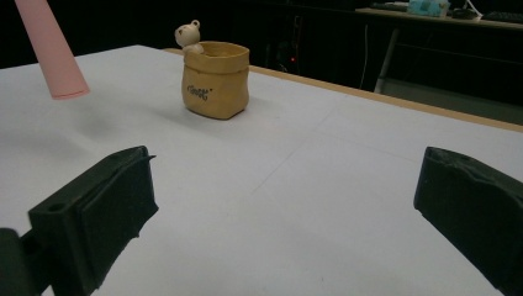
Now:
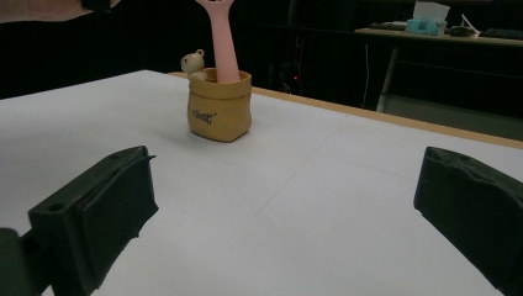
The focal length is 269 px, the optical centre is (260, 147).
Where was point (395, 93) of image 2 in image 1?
[392, 76]
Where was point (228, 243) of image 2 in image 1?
[225, 221]
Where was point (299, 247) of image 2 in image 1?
[297, 225]
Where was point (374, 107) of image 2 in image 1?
[372, 89]
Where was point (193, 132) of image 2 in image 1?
[187, 109]
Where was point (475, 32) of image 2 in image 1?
[477, 15]
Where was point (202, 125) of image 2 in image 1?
[198, 101]
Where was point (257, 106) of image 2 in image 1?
[254, 84]
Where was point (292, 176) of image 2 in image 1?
[290, 155]
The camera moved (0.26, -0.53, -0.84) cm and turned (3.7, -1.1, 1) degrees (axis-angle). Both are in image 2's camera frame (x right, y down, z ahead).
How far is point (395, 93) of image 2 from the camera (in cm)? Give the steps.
Same point in image 1: (392, 76)
Lens distortion: small
With the camera's turn undone = (392, 76) rotated by (-3.7, 1.1, -1) degrees = (395, 91)
Shift in y = 91 - 93 = -2 px, too small to triangulate
Depth by eye ~ 157.2 cm
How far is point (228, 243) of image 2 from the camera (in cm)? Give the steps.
Same point in image 1: (225, 221)
Lens distortion: small
With the camera's turn undone = (225, 221) rotated by (-3.7, 1.1, -1) degrees = (231, 240)
Shift in x = 231 - 228 = 3 px, too small to triangulate
Depth by eye ~ 19.8 cm
